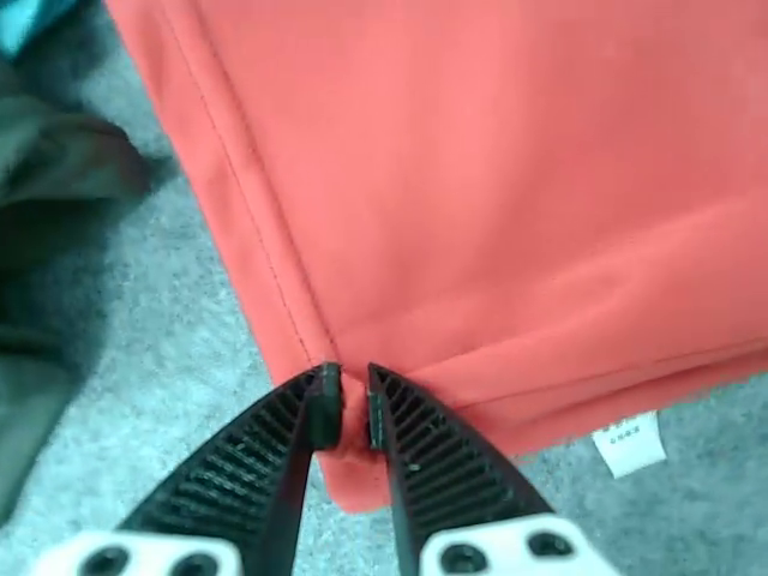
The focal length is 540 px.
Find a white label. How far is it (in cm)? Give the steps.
Position in the image: (630, 438)
Edge pixels: (601, 456), (659, 433)
Apparent span = √((659 − 601)² + (456 − 433)²) = 62 px
Actual span ≈ 1.6 cm
Distance from the camera = focal length × actual span / apparent span = 540 × 1.6 / 62 = 13.9 cm
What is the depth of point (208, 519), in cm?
8.0
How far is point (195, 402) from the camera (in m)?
0.146
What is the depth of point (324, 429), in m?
0.113
